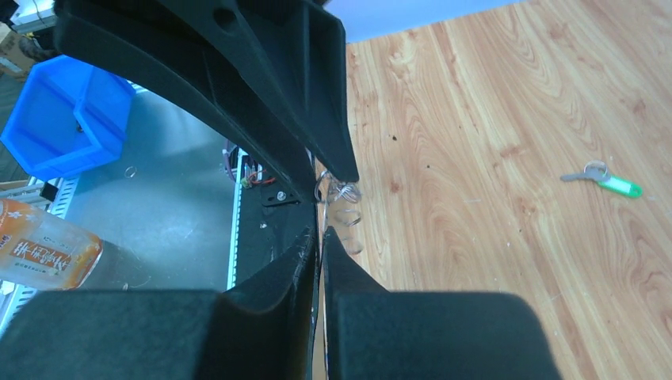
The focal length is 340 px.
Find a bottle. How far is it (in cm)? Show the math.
Location: (43, 249)
Opposite edges: (34, 288), (54, 215)
Size in the image = sqrt((54 - 34)^2 + (288 - 215)^2) = 76 px
Physical size ≈ 10.2 cm
Depth = focal length * physical size / size in the image = 340 * 10.2 / 76 = 45.6 cm
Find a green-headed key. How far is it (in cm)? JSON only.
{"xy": [614, 184], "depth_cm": 41.4}
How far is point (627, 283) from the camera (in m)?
0.365
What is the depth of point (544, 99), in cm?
50.6
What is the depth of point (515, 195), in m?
0.443
